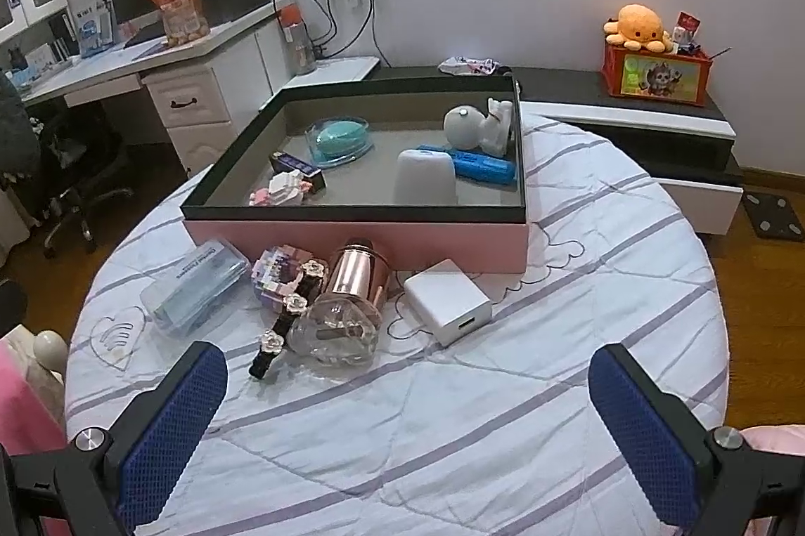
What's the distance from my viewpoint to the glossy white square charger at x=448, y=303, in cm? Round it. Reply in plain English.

The distance between the lens and the glossy white square charger at x=448, y=303 is 27 centimeters.

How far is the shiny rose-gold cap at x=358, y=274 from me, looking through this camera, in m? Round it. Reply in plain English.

The distance from the camera to the shiny rose-gold cap at x=358, y=274 is 0.28 meters.

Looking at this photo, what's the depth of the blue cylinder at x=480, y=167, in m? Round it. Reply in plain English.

The camera is separated from the blue cylinder at x=480, y=167 by 0.39 meters.

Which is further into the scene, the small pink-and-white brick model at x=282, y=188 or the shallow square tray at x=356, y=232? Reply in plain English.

Given the small pink-and-white brick model at x=282, y=188 and the shallow square tray at x=356, y=232, the farther one from the lens is the small pink-and-white brick model.

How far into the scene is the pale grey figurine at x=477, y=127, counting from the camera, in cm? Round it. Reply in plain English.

The distance from the camera to the pale grey figurine at x=477, y=127 is 41 centimeters.

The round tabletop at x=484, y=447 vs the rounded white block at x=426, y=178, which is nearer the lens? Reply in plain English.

The round tabletop at x=484, y=447 and the rounded white block at x=426, y=178 differ in depth, and the closer of them is the round tabletop.

